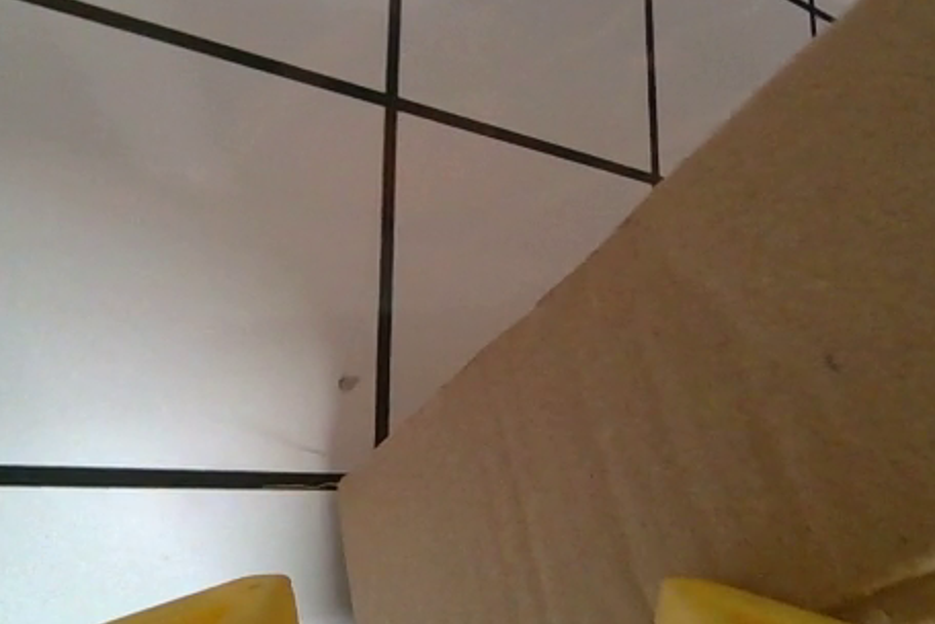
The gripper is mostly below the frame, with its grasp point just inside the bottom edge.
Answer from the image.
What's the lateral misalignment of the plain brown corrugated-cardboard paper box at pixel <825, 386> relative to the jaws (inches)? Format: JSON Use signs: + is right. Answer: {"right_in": 1.4}
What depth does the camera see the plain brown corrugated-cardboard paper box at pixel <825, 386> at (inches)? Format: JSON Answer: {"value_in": 3.2}
